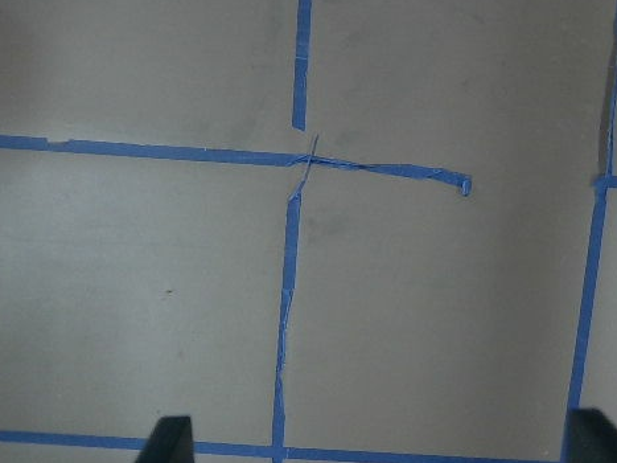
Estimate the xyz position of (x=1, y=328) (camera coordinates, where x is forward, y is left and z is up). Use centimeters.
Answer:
(49.6, 24.2, -7.6)

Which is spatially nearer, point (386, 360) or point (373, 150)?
point (373, 150)

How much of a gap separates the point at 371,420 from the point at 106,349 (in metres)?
0.220

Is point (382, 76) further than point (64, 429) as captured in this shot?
No

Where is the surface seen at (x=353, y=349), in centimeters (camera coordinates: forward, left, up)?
(49.3, -3.6, -9.4)

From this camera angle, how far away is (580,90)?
0.451m

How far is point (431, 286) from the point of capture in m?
0.481

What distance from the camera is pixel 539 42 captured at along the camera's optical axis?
1.462 feet

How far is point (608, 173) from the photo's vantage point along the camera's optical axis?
0.462 metres

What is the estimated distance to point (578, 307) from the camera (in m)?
0.482

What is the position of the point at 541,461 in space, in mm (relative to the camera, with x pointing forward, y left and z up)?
(506, -191, -189)

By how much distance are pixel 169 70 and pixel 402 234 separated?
215 mm

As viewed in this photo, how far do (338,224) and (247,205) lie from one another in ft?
0.235

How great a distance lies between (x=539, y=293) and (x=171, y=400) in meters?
0.306

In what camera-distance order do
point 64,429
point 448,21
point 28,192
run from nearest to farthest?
point 448,21 → point 28,192 → point 64,429

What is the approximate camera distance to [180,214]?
476 mm

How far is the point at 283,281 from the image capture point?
0.484m

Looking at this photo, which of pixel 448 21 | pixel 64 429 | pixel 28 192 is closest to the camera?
pixel 448 21

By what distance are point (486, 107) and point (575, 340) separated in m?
0.199

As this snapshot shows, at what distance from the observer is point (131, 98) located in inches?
18.13

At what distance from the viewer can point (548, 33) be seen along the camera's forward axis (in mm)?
444

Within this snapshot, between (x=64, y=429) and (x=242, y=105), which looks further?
(x=64, y=429)

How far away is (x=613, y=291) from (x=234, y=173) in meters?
0.311
